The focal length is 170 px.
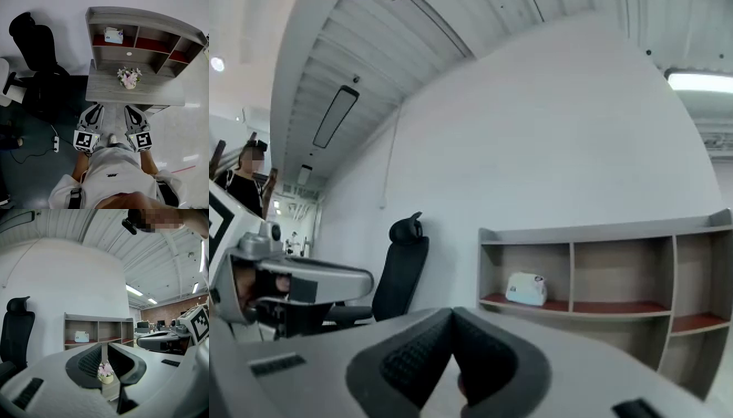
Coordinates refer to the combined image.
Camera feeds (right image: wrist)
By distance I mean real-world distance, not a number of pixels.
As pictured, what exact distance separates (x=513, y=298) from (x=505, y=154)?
2.005ft

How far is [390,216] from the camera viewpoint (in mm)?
1162

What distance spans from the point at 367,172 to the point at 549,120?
5.604ft

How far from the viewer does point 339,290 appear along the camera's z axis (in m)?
0.104

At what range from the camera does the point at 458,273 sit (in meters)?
0.752

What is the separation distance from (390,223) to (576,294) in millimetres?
1158

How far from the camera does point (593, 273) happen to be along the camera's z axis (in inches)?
18.92

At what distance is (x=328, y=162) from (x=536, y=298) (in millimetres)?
3704

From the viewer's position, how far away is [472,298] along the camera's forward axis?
684mm

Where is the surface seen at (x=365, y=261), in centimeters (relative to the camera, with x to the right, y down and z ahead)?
(-90.4, 44.6, 122.9)

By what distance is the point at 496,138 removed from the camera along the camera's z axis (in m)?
0.825

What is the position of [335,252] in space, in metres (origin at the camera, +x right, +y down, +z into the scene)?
(-1.756, 0.545, 1.725)

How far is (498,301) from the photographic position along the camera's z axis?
52.4 cm

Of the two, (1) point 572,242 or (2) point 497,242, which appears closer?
(1) point 572,242

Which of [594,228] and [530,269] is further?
[530,269]

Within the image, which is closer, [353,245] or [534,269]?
[534,269]

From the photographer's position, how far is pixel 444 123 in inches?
42.53
